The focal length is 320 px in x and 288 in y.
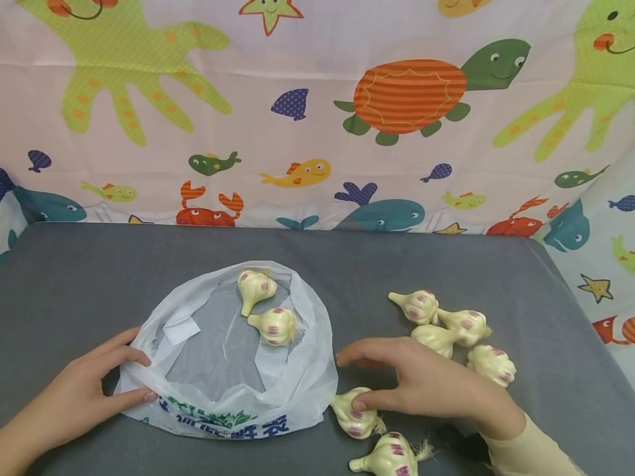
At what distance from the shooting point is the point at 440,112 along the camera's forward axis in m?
0.456

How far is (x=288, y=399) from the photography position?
401 mm

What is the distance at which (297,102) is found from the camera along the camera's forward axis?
16.54 inches

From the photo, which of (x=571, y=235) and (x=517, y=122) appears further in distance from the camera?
(x=571, y=235)

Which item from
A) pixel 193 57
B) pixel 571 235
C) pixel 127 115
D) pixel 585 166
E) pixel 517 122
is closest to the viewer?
pixel 193 57

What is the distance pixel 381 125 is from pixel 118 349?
0.486 m

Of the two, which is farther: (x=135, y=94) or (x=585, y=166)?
(x=585, y=166)

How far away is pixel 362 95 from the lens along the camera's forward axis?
16.76 inches

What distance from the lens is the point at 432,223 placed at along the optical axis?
2.157 feet

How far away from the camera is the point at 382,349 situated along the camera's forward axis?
37.1 centimetres

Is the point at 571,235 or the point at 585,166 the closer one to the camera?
the point at 585,166

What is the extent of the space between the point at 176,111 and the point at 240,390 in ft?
1.390

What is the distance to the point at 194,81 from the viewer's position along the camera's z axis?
0.392 m

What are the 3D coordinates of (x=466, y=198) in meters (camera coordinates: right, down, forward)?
(0.271, -0.079, 0.606)

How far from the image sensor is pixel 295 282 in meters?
0.532

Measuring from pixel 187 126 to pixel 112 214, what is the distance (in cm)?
27.1

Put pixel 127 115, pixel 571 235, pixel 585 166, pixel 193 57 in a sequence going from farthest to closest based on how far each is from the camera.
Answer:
pixel 571 235, pixel 585 166, pixel 127 115, pixel 193 57

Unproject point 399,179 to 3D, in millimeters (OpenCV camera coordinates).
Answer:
(138, -110, 554)

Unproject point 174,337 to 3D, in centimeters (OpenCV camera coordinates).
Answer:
(-21.3, 16.4, 46.5)

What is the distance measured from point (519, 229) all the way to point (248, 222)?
21.68 inches

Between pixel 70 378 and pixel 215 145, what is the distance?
1.229 ft

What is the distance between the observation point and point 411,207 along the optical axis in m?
0.613

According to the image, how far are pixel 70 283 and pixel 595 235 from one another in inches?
37.37
